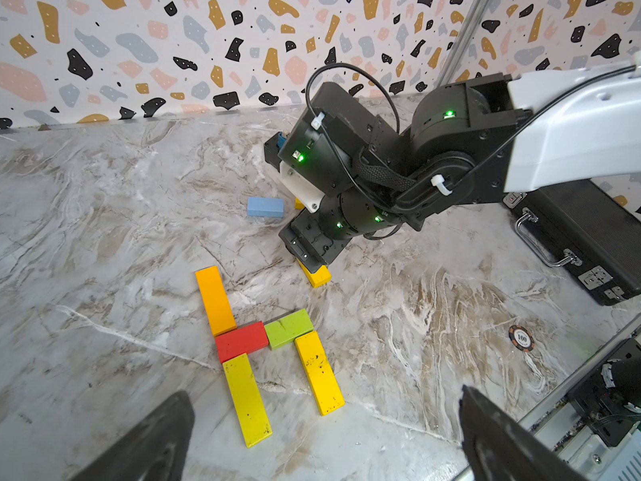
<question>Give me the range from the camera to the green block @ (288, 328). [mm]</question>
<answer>Approximately 351 mm.</answer>
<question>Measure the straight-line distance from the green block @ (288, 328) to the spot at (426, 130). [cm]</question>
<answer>Approximately 26.7 cm.</answer>
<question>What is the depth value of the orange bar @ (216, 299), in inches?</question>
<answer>Approximately 14.0 in.</answer>
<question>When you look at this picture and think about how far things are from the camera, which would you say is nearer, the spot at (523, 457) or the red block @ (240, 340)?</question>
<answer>The spot at (523, 457).</answer>
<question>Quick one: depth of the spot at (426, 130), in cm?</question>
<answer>Approximately 19.8 cm.</answer>
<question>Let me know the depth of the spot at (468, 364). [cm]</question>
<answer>Approximately 38.0 cm.</answer>
